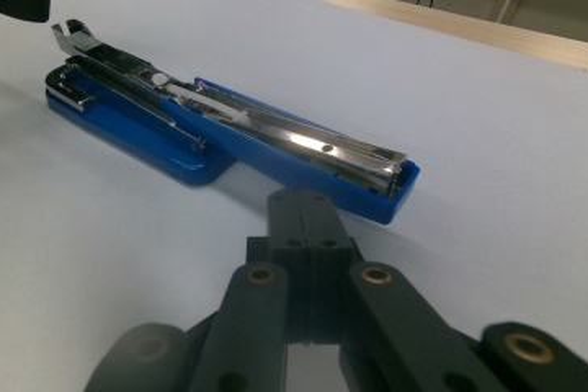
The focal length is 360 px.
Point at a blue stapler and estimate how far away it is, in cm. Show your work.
Pixel: (191, 126)
Edge pixels: (201, 183), (238, 94)
Size in pixels = √((238 − 201)² + (183 − 94)²) = 96 px
Actual size ≈ 4.4 cm
Depth = focal length × actual size / size in pixels = 360 × 4.4 / 96 = 16.5 cm
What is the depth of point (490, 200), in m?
0.160
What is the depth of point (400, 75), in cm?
23.1
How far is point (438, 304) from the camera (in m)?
0.128
